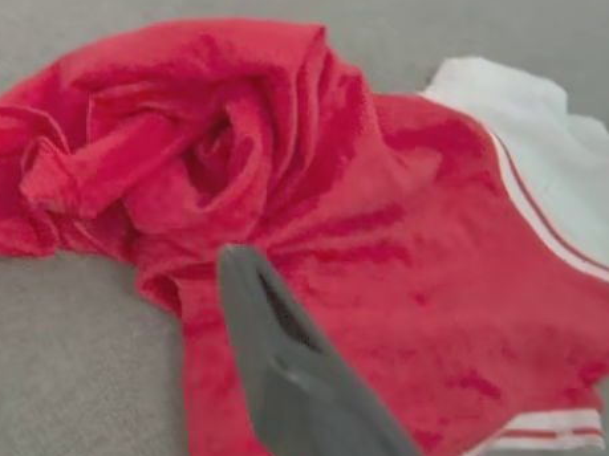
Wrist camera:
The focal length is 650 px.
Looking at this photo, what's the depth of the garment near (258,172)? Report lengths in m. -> 0.233 m
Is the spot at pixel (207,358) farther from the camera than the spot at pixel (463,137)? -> No
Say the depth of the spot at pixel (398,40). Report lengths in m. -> 0.429 m
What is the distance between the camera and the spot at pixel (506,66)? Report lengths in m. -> 0.425 m
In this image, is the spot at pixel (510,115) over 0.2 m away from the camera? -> Yes
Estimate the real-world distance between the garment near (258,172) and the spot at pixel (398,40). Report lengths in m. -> 0.230 m
